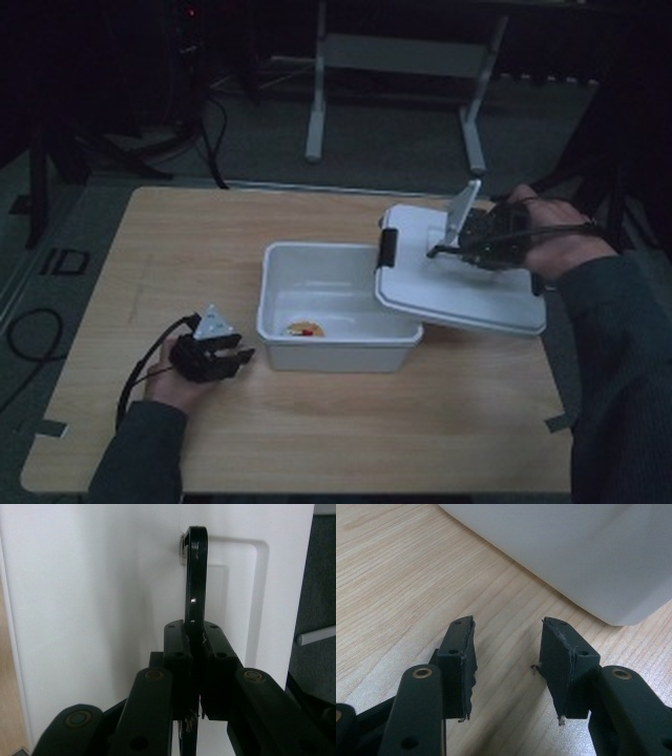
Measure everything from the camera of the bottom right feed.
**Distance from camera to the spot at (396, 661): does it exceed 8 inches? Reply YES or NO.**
NO

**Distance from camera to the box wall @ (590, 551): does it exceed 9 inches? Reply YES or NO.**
NO

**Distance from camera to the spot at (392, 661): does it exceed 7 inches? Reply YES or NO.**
NO

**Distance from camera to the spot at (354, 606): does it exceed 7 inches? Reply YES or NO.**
NO

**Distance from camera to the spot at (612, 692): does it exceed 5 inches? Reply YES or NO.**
NO

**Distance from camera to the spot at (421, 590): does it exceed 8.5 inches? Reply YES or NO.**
NO

